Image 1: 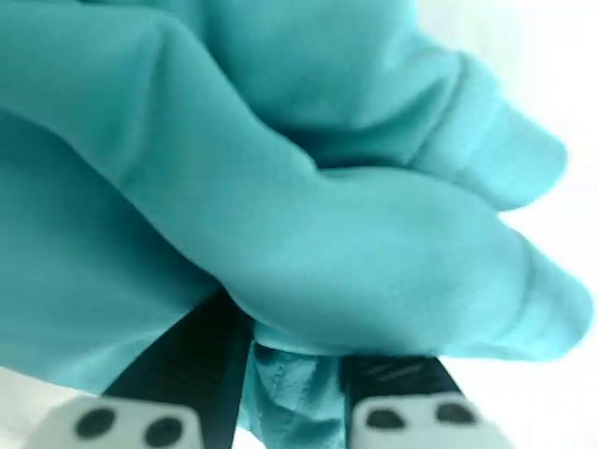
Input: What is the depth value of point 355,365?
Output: 9.3cm
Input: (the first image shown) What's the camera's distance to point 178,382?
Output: 8.6cm
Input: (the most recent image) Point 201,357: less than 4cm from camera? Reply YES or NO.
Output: NO
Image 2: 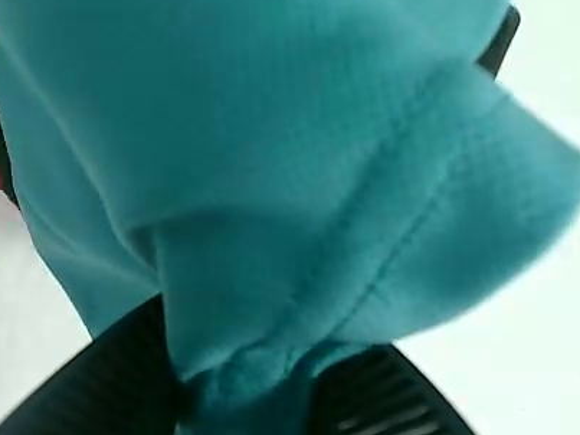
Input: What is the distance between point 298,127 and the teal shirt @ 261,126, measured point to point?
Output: 0.5cm
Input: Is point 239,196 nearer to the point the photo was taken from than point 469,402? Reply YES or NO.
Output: YES
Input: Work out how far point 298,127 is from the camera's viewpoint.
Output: 8.9cm
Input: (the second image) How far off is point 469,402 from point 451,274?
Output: 27.6cm
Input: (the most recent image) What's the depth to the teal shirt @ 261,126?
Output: 9.0cm
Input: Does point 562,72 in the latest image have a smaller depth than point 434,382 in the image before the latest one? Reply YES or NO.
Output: NO
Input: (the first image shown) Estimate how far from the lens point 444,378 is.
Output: 8.9cm
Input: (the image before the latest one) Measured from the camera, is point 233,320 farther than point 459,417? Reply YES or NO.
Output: YES
